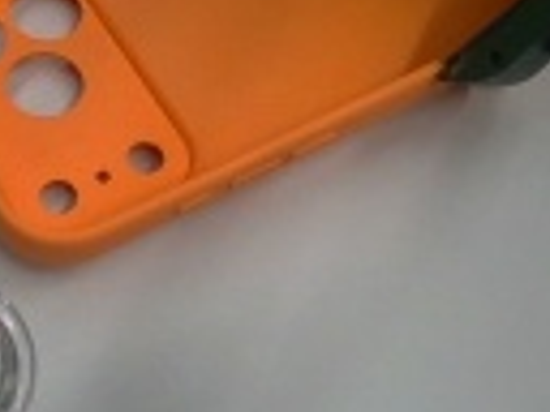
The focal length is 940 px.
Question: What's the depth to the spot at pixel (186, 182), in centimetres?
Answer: Roughly 18.9 cm

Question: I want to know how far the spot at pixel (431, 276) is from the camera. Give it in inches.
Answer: Roughly 8.2 in

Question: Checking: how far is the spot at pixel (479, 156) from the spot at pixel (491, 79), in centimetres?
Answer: Roughly 2.7 cm

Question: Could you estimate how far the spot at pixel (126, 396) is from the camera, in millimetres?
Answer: Roughly 175 mm

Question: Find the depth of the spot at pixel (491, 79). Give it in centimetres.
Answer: Roughly 20.6 cm

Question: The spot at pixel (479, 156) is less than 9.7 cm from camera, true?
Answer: Nope

